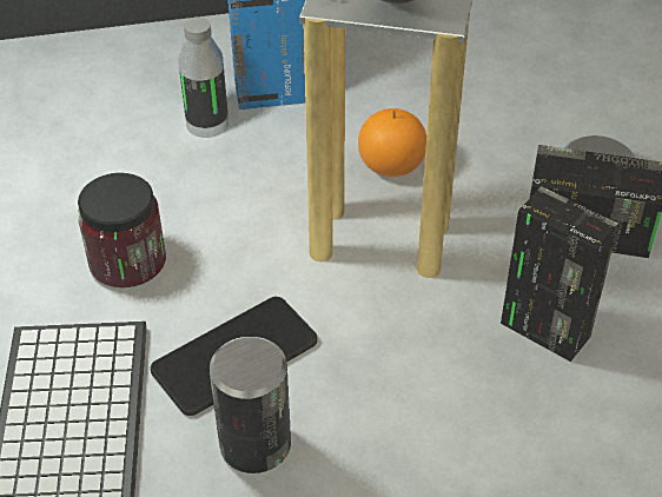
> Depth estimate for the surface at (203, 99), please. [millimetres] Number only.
1327
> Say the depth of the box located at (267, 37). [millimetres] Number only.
1333
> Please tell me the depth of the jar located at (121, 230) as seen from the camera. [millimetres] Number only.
1142
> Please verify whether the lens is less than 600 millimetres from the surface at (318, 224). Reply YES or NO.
NO
